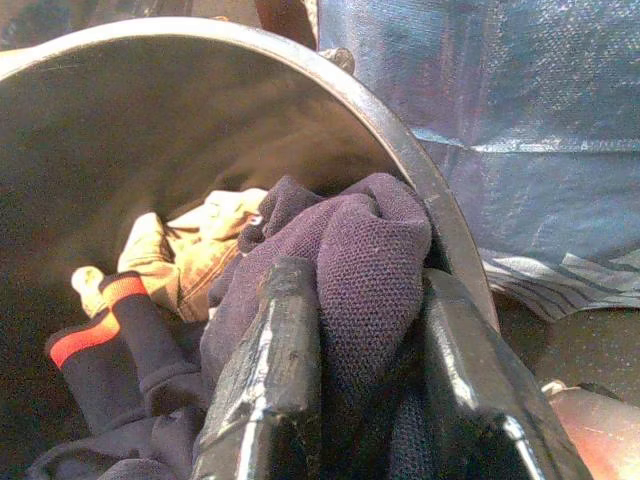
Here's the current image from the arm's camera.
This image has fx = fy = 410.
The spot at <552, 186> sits 382 millimetres from the camera.
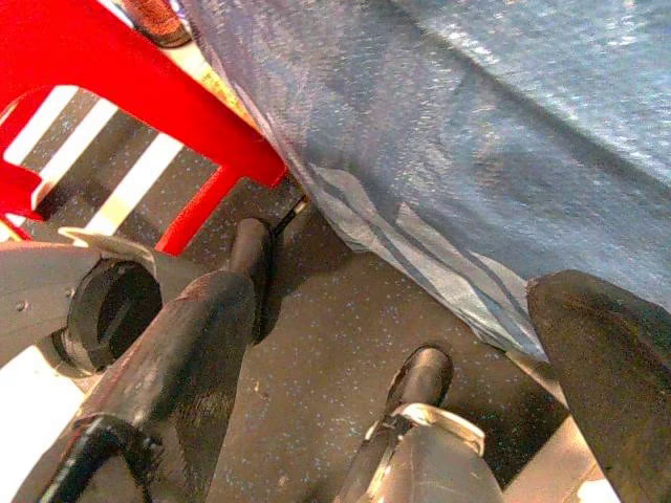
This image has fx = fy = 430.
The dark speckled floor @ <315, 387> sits 646 millimetres from the camera.
